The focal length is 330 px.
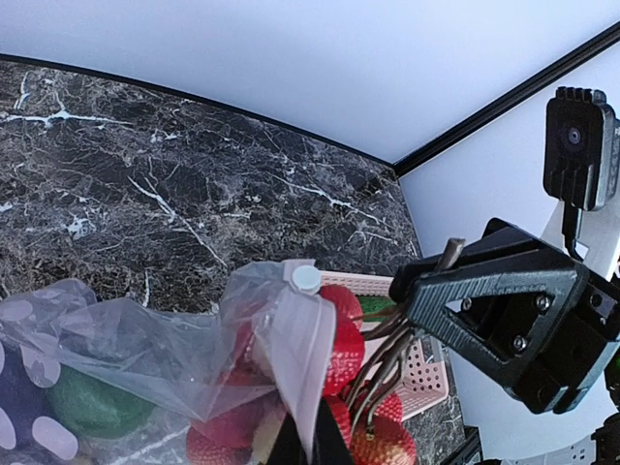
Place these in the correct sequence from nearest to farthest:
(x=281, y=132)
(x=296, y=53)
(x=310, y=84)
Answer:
(x=296, y=53)
(x=310, y=84)
(x=281, y=132)

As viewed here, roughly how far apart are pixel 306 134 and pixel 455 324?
1.944 feet

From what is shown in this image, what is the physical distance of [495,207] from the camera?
70.0 centimetres

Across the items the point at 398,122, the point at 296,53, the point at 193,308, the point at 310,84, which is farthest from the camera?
the point at 398,122

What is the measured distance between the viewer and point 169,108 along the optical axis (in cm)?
45.5

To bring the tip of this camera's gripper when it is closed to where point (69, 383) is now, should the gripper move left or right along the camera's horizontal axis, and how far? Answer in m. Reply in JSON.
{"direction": "left", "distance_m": 0.209}

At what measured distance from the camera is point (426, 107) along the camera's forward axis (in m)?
0.678

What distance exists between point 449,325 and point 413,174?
2.745ft

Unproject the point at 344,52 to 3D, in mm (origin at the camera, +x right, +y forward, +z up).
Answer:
(73, 509, 310)

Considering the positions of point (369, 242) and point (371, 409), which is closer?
point (371, 409)

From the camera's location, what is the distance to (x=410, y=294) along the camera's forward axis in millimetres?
116

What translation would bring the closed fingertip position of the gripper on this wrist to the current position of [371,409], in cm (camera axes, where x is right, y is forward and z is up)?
(2.8, 3.7, -2.3)

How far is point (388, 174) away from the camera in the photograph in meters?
0.815

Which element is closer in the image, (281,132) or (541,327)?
(541,327)

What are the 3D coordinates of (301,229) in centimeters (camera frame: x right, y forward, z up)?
(0.0, 53.4, 0.8)

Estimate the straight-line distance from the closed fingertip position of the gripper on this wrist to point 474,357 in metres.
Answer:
0.077

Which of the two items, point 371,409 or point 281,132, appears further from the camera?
point 281,132

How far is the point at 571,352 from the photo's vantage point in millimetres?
111

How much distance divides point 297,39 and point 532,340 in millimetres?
509

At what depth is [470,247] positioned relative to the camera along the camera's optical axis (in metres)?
0.135

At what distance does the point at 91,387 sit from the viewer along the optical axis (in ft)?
0.769

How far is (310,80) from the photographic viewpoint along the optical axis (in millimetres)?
556

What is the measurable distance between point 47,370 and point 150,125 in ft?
1.127

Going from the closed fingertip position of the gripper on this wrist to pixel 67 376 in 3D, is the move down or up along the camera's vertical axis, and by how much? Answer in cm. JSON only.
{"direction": "down", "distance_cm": 7.3}

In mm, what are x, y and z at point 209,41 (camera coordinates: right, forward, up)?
(-139, 432, 291)

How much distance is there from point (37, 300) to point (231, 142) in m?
0.365

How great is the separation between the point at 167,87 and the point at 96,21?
0.563ft
